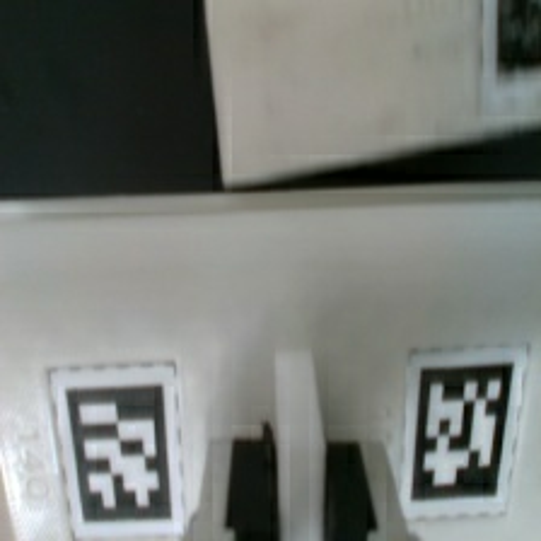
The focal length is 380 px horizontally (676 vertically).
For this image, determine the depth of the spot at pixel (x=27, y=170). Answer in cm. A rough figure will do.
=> approx. 15 centimetres
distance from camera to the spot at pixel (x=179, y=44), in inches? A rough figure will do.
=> approx. 5 inches
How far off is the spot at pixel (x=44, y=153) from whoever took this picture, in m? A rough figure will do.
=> approx. 0.15 metres
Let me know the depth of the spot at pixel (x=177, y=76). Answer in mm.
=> approx. 135 millimetres
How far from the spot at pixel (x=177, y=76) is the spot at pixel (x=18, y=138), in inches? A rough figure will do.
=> approx. 3 inches
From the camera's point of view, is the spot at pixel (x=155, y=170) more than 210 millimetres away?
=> no
